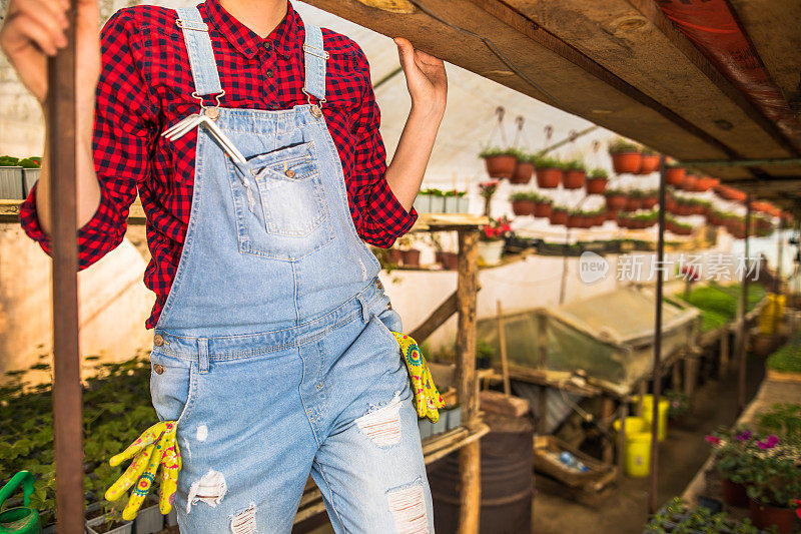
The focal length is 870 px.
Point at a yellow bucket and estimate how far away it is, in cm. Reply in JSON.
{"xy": [637, 446], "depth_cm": 445.0}
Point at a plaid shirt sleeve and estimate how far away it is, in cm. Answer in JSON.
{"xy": [110, 146], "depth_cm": 129.4}
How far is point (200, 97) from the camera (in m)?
1.334
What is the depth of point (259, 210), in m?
1.345
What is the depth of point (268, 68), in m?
1.397
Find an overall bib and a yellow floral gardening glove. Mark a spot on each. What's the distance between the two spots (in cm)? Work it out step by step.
Overall bib: at (282, 332), depth: about 137.9 cm
Yellow floral gardening glove: at (147, 468), depth: about 137.0 cm
Difference across the image: about 30.0 cm
Depth difference = 137.9 - 137.0 = 0.9 cm
Straight-line distance = sqrt(difference across the image^2 + depth difference^2) = sqrt(30.0^2 + 0.9^2) = 30.0 cm
